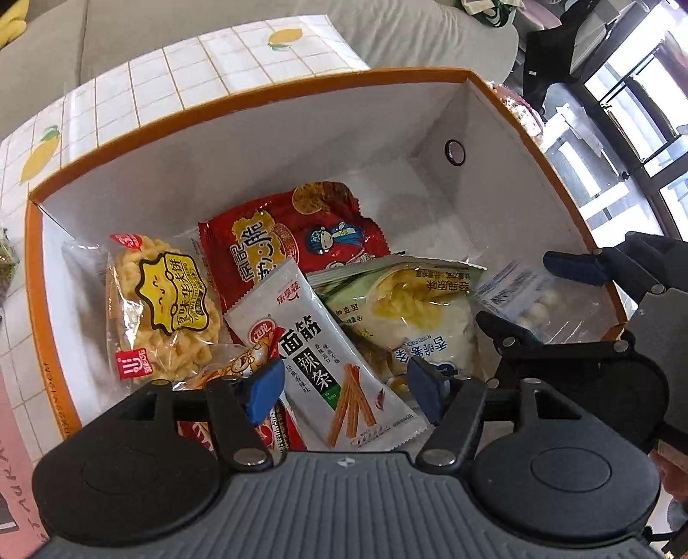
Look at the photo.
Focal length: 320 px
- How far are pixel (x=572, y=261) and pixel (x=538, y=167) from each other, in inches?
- My estimate is 2.7 inches.
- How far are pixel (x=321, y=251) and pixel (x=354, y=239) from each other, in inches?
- My estimate is 0.9 inches.
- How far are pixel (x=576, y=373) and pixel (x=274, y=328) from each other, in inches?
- My estimate is 6.4 inches.
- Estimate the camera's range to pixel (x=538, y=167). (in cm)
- About 17.7 centimetres from the camera.
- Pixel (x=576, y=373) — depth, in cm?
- That's 10.4 centimetres.
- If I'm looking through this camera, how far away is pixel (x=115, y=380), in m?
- Pixel (x=115, y=380) sits about 0.122 metres away.
